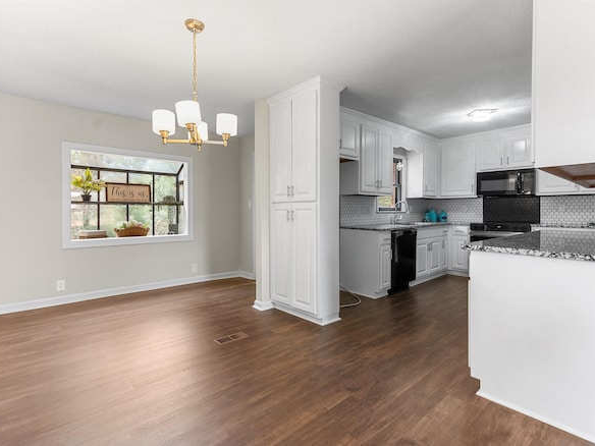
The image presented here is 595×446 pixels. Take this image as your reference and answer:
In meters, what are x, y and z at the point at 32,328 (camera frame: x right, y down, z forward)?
(-2.57, 1.02, 3.11)

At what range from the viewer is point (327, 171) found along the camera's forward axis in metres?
3.24

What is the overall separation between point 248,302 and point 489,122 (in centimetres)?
429

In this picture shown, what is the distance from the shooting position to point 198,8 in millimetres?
2049

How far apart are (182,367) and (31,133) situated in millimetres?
3336

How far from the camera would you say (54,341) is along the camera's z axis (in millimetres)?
2799

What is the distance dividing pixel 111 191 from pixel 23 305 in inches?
67.1

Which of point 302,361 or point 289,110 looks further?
point 289,110

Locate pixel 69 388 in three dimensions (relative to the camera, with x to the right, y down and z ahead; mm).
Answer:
(-1457, 1059, 2059)

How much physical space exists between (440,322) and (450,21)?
2.63 m

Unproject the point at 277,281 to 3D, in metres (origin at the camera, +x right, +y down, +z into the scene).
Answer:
(-0.23, 0.67, 3.72)

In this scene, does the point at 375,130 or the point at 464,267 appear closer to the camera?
the point at 375,130

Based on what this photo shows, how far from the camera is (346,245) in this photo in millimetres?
4512

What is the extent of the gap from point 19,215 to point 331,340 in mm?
3707

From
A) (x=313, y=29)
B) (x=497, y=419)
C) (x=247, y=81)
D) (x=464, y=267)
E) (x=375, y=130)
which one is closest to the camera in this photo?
(x=497, y=419)

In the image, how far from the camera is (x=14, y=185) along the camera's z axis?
3.61 metres

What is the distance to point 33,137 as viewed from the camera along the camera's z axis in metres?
3.72

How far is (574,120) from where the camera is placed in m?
1.60

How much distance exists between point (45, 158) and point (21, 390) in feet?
9.25

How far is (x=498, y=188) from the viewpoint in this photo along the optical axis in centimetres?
516

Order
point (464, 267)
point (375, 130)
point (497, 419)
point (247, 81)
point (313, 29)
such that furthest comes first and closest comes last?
point (464, 267)
point (375, 130)
point (247, 81)
point (313, 29)
point (497, 419)

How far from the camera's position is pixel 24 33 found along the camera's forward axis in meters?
2.32

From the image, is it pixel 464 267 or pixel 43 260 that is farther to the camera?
pixel 464 267
